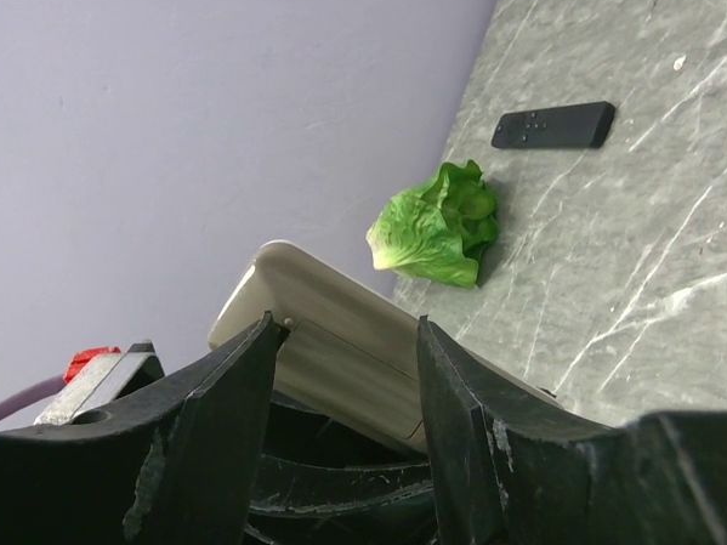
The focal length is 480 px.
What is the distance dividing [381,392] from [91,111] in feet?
1.836

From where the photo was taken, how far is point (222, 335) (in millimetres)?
160

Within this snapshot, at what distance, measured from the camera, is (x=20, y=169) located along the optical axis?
0.544 metres

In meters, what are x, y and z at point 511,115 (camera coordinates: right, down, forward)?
(0.157, -0.166, 0.502)

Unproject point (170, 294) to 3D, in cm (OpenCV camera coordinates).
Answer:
(-25.0, 2.8, 61.6)

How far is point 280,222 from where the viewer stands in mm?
641

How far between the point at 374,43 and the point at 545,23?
22.2cm

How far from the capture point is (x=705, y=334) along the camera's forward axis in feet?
0.907

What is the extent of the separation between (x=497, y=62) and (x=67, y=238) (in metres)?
0.570

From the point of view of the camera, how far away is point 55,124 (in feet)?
1.791

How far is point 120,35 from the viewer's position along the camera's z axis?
54.8 centimetres

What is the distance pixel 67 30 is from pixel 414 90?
1.405ft

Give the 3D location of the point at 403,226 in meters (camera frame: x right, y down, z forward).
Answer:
(0.040, -0.047, 0.483)

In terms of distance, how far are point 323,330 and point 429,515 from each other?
7.9cm

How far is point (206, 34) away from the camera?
57.5 cm

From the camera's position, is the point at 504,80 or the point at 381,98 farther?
the point at 381,98

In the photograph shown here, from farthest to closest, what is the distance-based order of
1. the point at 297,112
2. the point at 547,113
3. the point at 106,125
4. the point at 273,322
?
the point at 297,112
the point at 106,125
the point at 547,113
the point at 273,322

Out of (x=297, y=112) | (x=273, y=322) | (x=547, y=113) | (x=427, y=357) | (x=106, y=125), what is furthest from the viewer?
(x=297, y=112)

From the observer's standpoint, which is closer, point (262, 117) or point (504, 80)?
point (504, 80)

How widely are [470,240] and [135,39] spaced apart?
1.486 ft

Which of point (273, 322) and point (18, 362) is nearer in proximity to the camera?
point (273, 322)

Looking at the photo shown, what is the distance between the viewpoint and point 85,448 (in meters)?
0.050

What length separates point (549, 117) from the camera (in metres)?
0.446
